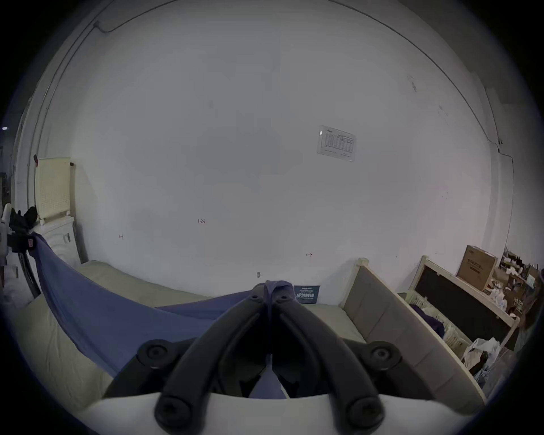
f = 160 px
the spot at pixel [408, 223] camera distance (cm):
92.0
the spot at pixel [384, 240] depth (from camera) (cm):
92.7
estimated 3D distance, the spot at pixel [267, 205] to the spot at pixel [408, 223] (cm):
105.1
direct distance the spot at pixel [344, 87]–the spot at pixel [361, 315] (cm):
131.3
